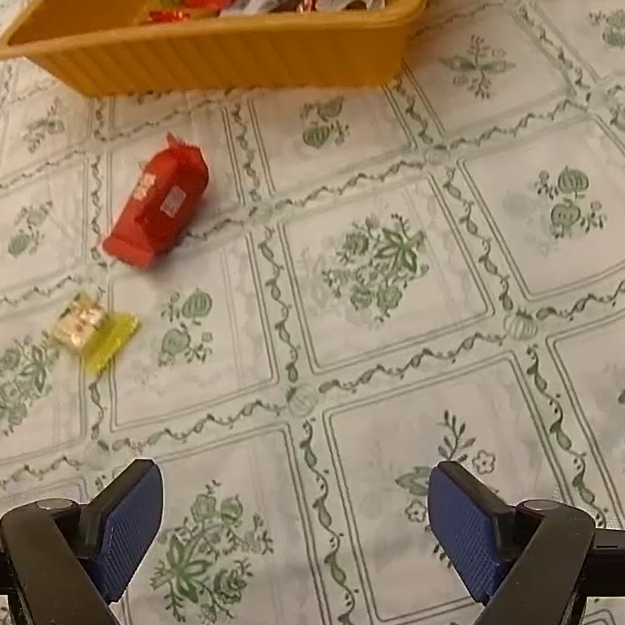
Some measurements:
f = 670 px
| the red packet physical width | 3.0cm |
| the orange plastic tray/the red packet farther from lens | The orange plastic tray |
